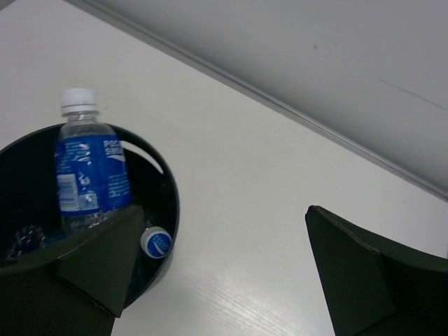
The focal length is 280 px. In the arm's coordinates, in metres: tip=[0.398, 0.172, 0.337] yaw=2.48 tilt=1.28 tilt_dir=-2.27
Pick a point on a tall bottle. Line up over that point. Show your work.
Tall bottle: pixel (87, 168)
Spot straight below the gripper: (200, 269)
Offset right in the picture ≈ -0.110 m
Offset up in the picture ≈ 0.060 m
Picture right, in the arm's axes = (cos(yaw), sin(yaw)) = (cos(2.48), sin(2.48)) = (-0.789, 0.614)
Picture up, in the arm's axes = (-sin(yaw), cos(yaw)) = (-0.614, -0.789)
Move = offset right · picture right + offset up · picture up = -0.110 · (-0.789, 0.614) + 0.060 · (-0.614, -0.789) = (0.050, -0.115) m
New position = tip + move = (0.398, 0.172) + (0.050, -0.115) = (0.448, 0.057) m
Distance to move = √(0.050² + (-0.115)²) = 0.125 m
Already lined up (within 0.02 m)? 0.125 ≥ 0.02, so no
